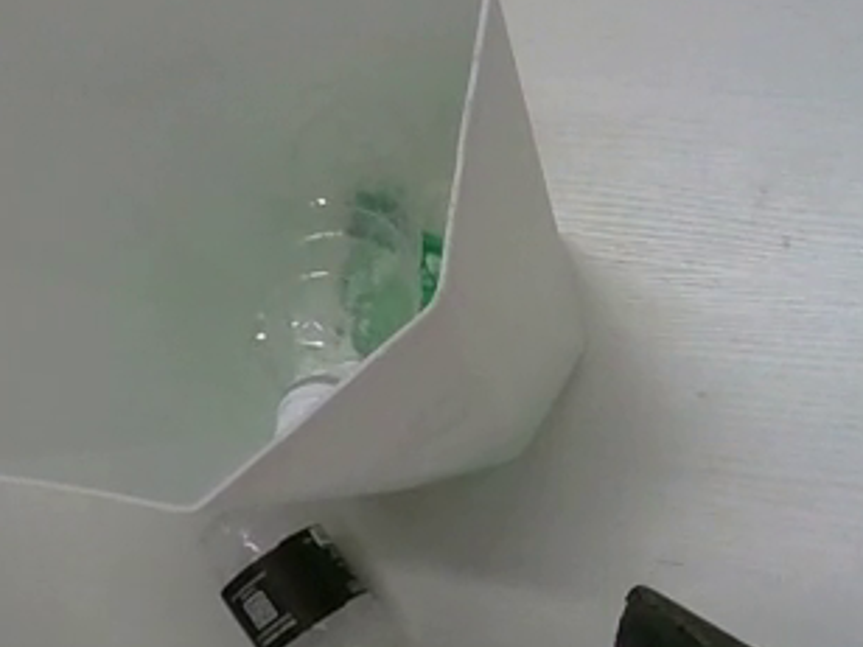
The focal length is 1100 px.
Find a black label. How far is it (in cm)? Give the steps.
Location: (298, 583)
Endpoints: (242, 625), (337, 555)
Size in the image = √((337 - 242)² + (625 - 555)²) = 118 px
Real size ≈ 5.8 cm
Distance = focal length × real size / size in the image = 1100 × 5.8 / 118 = 54.1 cm
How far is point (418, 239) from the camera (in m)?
0.549
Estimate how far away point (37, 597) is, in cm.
66.1
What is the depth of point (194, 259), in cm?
50.3
